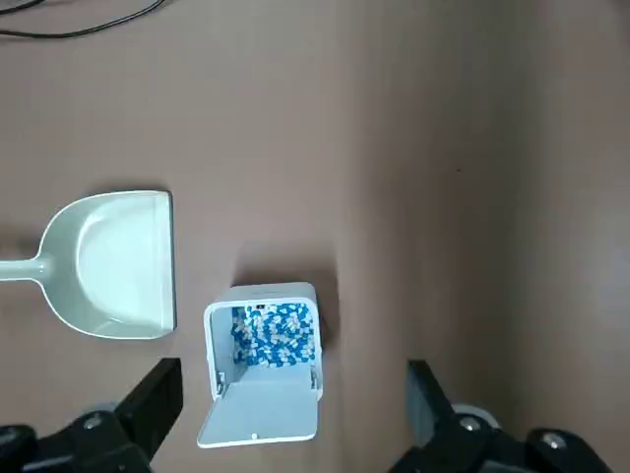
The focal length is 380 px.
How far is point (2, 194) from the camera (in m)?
0.597
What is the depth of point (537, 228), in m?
0.598
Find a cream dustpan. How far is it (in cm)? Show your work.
Position in the image: (101, 266)
Edge pixels: (84, 198), (89, 334)
Size in the image = √((89 - 84)² + (334 - 198)²) = 136 px
Physical size ≈ 21.6 cm
Distance from the camera = focal length · physical size / size in the image = 380 · 21.6 / 136 = 60.4 cm
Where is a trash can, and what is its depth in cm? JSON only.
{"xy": [263, 340], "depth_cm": 61.2}
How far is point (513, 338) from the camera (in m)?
0.618
